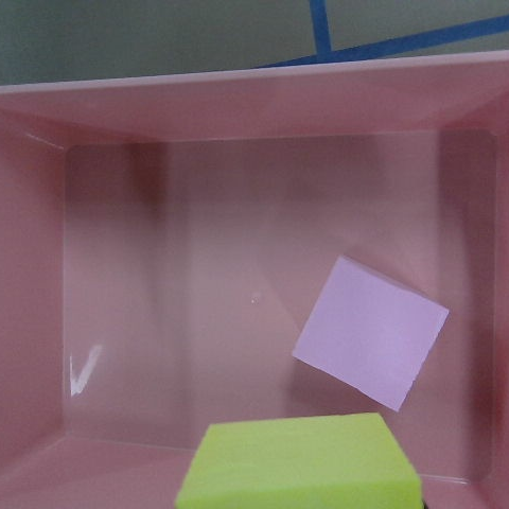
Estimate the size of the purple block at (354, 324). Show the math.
Actual size ≈ 6.3 cm
Opposite edges: (315, 304), (423, 360)
Apparent size = √((423 - 315)² + (360 - 304)²) = 122 px
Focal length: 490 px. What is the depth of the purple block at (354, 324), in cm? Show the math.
Distance from the camera = focal length × actual size / apparent size = 490 × 6.3 / 122 = 25.3 cm
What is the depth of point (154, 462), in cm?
33.5
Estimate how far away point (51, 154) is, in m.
0.358
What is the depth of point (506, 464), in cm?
28.7
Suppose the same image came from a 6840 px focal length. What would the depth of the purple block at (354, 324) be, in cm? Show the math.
Distance from the camera = focal length × actual size / apparent size = 6840 × 6.3 / 122 = 353.2 cm
